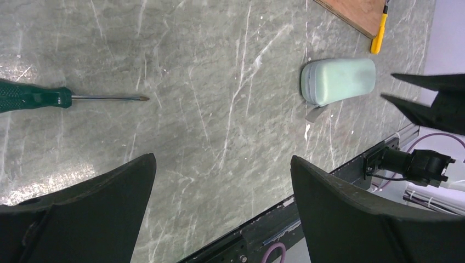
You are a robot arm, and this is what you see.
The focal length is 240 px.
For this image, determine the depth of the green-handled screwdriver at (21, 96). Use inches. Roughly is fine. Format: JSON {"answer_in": 7}
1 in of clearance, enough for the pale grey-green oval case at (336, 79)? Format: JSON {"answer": false}
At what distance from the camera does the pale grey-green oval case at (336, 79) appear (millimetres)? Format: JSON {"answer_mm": 391}
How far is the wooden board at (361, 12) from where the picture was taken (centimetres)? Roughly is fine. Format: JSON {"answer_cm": 46}
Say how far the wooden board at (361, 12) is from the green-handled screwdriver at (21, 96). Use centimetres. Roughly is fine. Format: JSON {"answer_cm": 54}
